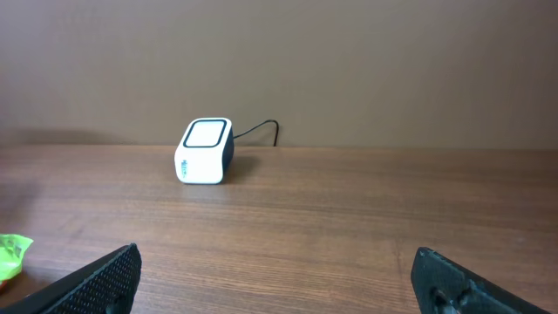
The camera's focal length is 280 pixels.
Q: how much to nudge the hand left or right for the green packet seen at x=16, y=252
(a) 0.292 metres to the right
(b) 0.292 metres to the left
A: b
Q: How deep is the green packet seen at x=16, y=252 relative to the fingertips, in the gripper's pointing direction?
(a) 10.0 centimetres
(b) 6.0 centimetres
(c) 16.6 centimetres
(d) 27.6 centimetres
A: c
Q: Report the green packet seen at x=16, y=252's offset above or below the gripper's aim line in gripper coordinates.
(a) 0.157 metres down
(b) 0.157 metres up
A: a
